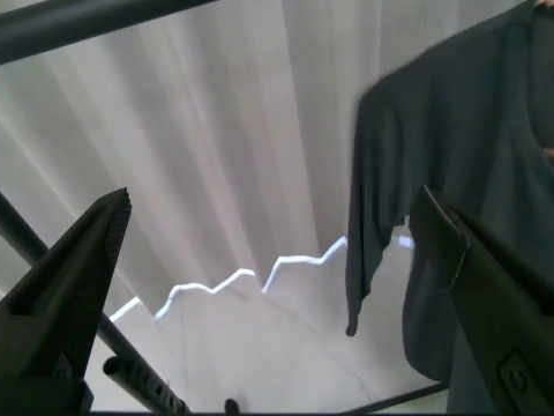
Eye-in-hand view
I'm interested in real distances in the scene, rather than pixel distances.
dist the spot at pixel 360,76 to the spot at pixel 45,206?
Roughly 89.8 centimeters in a straight line.
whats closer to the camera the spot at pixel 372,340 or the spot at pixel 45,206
Pretty sure it's the spot at pixel 45,206.
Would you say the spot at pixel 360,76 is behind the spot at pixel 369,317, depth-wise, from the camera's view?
no
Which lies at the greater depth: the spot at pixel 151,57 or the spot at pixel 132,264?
The spot at pixel 132,264.
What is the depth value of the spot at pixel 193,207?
Looks like 112.6 centimeters.
